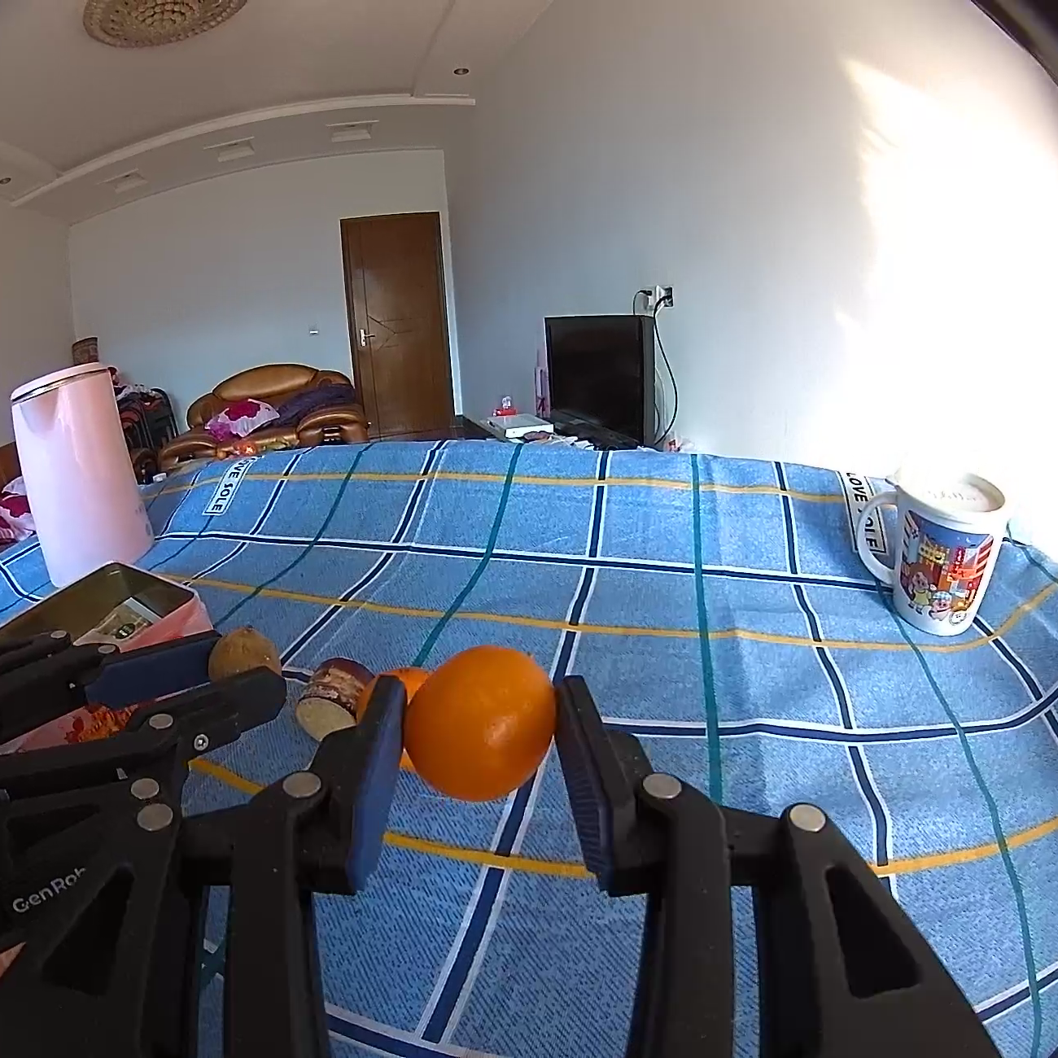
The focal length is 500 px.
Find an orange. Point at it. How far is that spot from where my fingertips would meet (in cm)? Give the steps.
Where the fingertips would meet: at (480, 698), depth ~ 12.9 cm
Orange: at (481, 721), depth ~ 10.5 cm
Forward = object depth - fingertip depth = 10.5 - 12.9 = -2.4 cm
Right of the fingertips ~ 0.0 cm
Down from the fingertips ~ -0.2 cm
Straight-line distance = sqrt(forward**2 + right**2 + down**2) = sqrt((-2.4)**2 + 0.0**2 + (-0.2)**2) = 2.4 cm
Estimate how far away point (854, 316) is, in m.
0.786
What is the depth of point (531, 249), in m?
2.349
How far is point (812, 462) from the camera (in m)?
1.040
